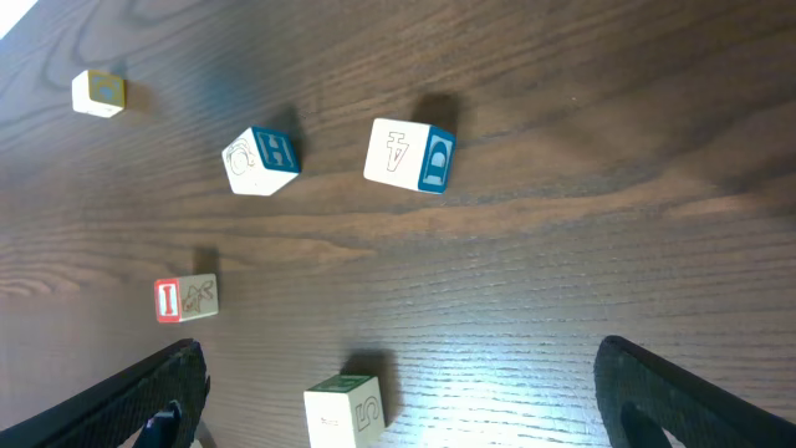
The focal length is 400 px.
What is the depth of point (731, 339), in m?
0.146
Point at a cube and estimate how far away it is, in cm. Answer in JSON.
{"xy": [261, 161], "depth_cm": 23.2}
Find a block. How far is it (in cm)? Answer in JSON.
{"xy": [411, 148], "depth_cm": 18.1}
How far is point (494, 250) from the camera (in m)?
0.191
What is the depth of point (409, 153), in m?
0.181
